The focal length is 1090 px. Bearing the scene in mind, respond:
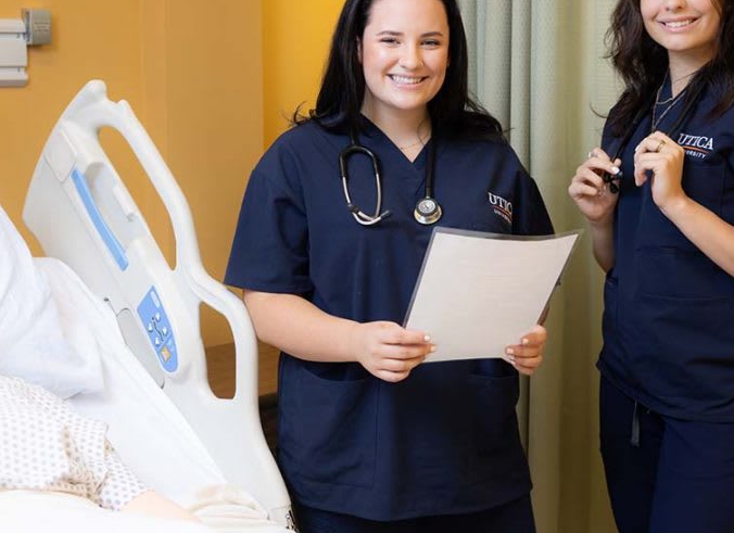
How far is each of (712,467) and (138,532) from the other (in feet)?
2.98

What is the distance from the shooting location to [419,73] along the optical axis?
5.28 ft

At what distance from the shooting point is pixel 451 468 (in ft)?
5.37

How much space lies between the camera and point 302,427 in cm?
165

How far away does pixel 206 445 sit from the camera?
68.3 inches

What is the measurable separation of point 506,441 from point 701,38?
68cm

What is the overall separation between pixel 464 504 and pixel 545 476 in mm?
807

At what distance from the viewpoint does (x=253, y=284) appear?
1643 millimetres

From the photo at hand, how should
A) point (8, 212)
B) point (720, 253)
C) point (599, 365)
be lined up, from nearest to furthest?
point (720, 253)
point (599, 365)
point (8, 212)

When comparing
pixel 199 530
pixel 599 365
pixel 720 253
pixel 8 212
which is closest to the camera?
pixel 199 530

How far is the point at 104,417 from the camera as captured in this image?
1.82 metres

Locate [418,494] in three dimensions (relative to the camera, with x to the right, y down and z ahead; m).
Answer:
(0.08, 0.34, 1.63)

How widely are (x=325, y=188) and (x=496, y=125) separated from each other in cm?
33

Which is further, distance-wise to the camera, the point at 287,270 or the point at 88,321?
the point at 88,321

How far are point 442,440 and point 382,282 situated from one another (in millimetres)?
254

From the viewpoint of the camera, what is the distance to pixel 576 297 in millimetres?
2373

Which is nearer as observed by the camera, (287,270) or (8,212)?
(287,270)

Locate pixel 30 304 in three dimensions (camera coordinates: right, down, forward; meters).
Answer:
(-0.58, 0.07, 1.85)

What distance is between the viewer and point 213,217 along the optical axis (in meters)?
3.02

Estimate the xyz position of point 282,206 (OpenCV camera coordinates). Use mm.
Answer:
(-127, -90, 1642)

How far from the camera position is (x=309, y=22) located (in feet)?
10.8

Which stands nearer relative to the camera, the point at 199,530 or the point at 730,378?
the point at 199,530

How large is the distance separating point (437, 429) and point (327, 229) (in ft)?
1.12
